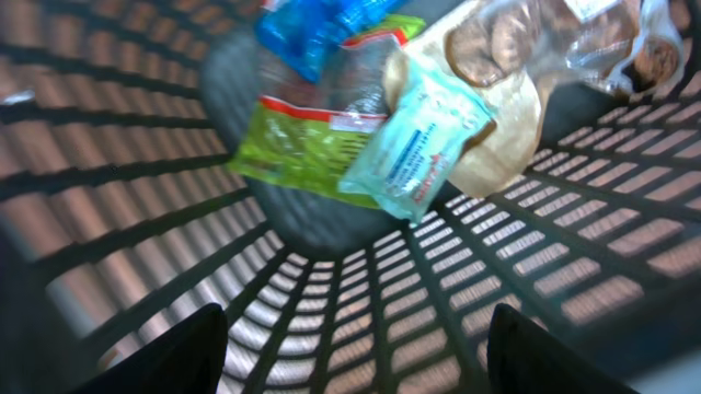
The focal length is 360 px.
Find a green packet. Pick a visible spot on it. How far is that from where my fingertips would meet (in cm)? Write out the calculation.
Where the fingertips would meet: at (348, 323), depth ≈ 9.5 cm
Green packet: at (314, 120), depth ≈ 29.1 cm
Forward = object depth - fingertip depth = 29.1 - 9.5 = 19.6 cm
Right of the fingertips ≈ -3.0 cm
Down from the fingertips ≈ -9.7 cm
Straight-line distance = √(forward² + right² + down²) = √(19.6² + (-3.0)² + (-9.7)²) = 22.1 cm
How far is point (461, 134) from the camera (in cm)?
28.7
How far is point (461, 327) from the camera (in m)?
0.161
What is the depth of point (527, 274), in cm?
16.9
